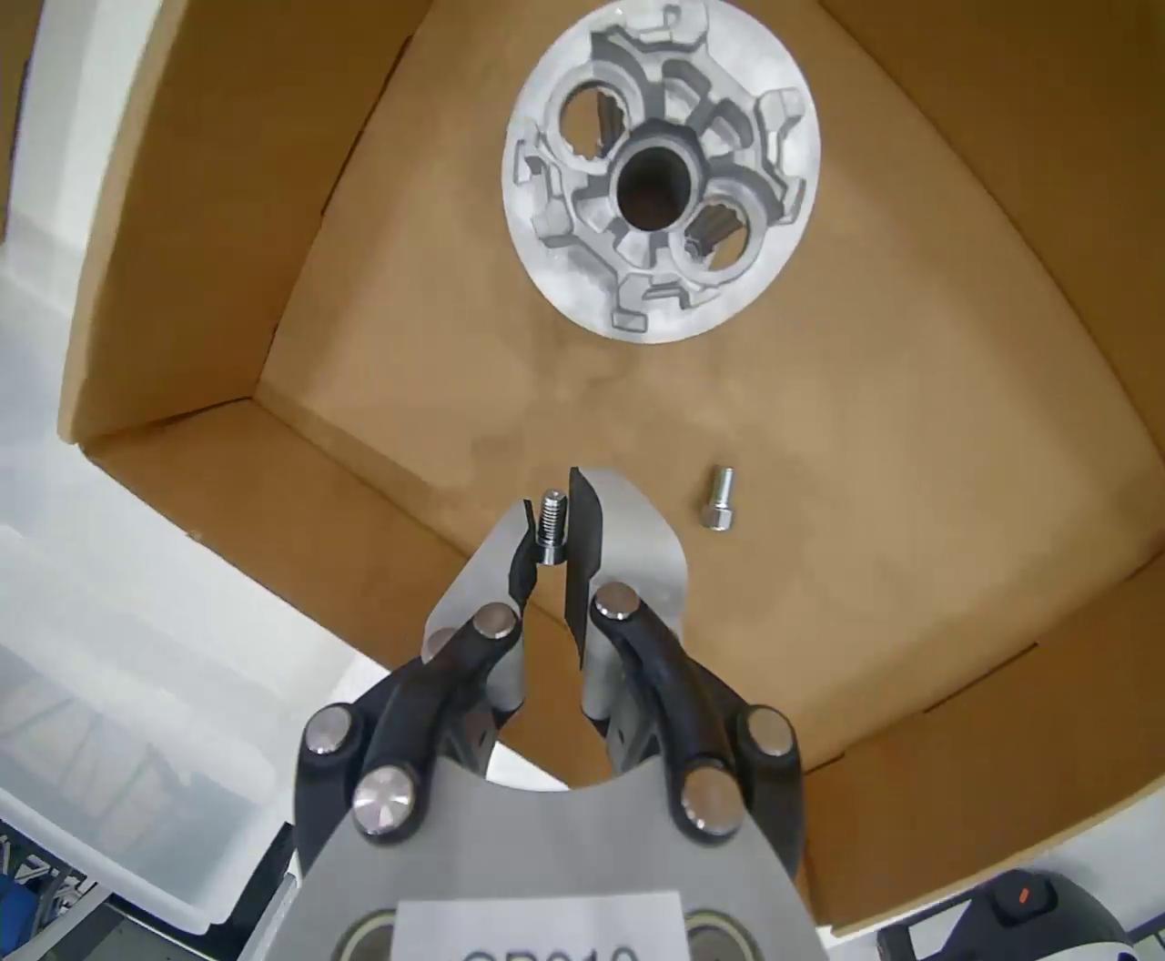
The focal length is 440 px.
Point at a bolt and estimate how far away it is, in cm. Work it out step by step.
Position in the image: (717, 511)
Edges: (716, 531), (717, 466)
Size in the image = √((717 - 716)² + (531 - 466)²) = 65 px
Actual size ≈ 2.4 cm
Distance = focal length · actual size / size in the image = 440 · 2.4 / 65 = 16.2 cm
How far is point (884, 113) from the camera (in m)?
0.12
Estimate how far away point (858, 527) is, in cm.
16.5
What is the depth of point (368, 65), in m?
0.11
